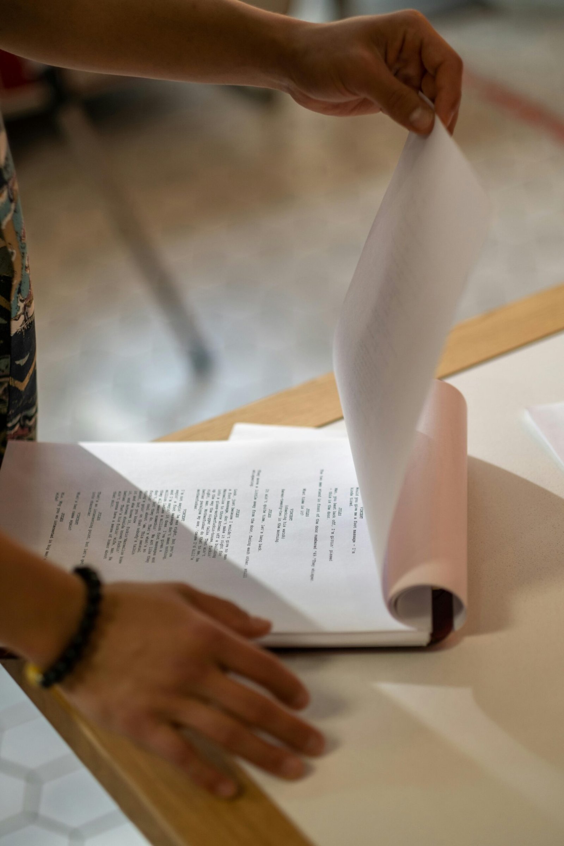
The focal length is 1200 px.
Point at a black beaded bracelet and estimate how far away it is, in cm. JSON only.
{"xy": [78, 639], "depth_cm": 62.7}
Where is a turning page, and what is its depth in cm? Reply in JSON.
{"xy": [404, 313], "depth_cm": 69.5}
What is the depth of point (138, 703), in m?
0.62
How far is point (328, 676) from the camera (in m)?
0.69
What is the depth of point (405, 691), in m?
0.68
